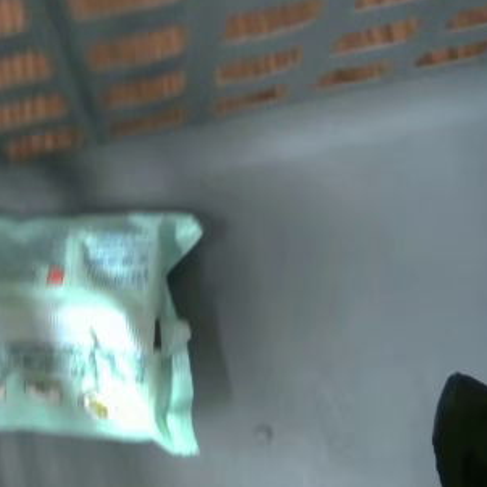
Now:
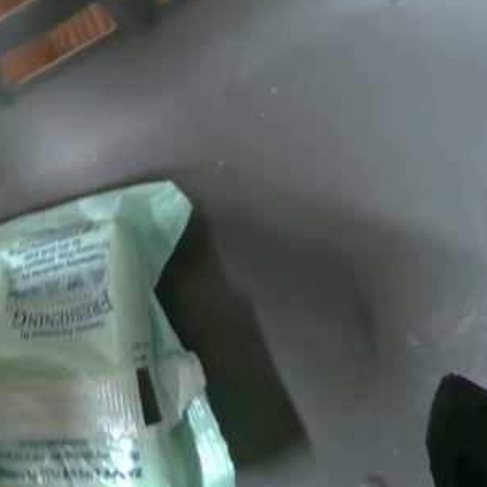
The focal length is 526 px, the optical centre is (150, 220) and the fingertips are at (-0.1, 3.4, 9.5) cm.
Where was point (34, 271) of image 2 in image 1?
[102, 249]
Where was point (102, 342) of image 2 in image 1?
[140, 298]
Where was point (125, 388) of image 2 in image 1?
[146, 327]
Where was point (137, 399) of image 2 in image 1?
[152, 335]
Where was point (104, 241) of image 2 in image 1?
[148, 241]
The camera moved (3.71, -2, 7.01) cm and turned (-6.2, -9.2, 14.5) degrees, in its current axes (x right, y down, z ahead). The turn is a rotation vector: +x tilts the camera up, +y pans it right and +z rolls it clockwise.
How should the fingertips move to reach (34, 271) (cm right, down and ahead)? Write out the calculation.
In image 1: (102, 249)
Lens distortion: small
Corrected for the turn = (102, 249) rotated by (6.2, 9.2, -14.5) degrees = (187, 193)
Disparity in x = 187 - 34 = 153 px
Pixels from centre = 187 - 150 = 37 px
Depth = (focal length * move right - pixels from centre * move ahead) / disparity = (526 * 3.71 - 37 * 7.01) / 153 = (1951.46 - 259.37) / 153 = 1692.09 / 153 = 11.1 cm
Right of the camera = (x - centre x) * depth / focal length = (34 - 150) * 11.1 / 526 = -2.4 cm
Down from the camera = (y - centre y) * depth / focal length = (271 - 220) * 11.1 / 526 = 1.1 cm
Offset = (right, down, depth) - fingertips = (-2.4, 1.1, 11.1) - (-0.1, 3.4, 9.5) = (-2.3, -2.3, 1.6) cm
Would closing now pinch that exact spot? no
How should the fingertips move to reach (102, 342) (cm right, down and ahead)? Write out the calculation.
In image 1: (140, 298)
Lens distortion: small
Corrected for the turn = (140, 298) rotated by (6.2, 9.2, -14.5) degrees = (237, 231)
Disparity in x = 237 - 102 = 135 px
Pixels from centre = 237 - 150 = 87 px
Depth = (focal length * move right - pixels from centre * move ahead) / disparity = (526 * 3.71 - 87 * 7.01) / 135 = (1951.46 - 609.87) / 135 = 1341.59 / 135 = 9.9 cm
Right of the camera = (x - centre x) * depth / focal length = (102 - 150) * 9.9 / 526 = -0.9 cm
Down from the camera = (y - centre y) * depth / focal length = (342 - 220) * 9.9 / 526 = 2.3 cm
Offset = (right, down, depth) - fingertips = (-0.9, 2.3, 9.9) - (-0.1, 3.4, 9.5) = (-0.8, -1.1, 0.4) cm
Would closing now pinch that exact spot? maybe
